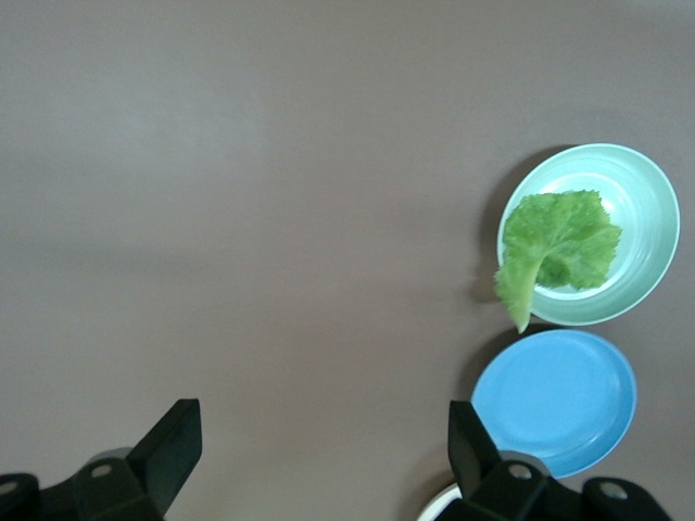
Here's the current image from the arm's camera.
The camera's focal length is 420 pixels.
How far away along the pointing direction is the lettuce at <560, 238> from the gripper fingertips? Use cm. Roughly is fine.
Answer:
30 centimeters
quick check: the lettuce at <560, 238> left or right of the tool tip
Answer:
Right
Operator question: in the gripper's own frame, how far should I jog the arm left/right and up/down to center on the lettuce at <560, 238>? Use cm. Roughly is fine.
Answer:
Right by 24 centimeters, up by 7 centimeters
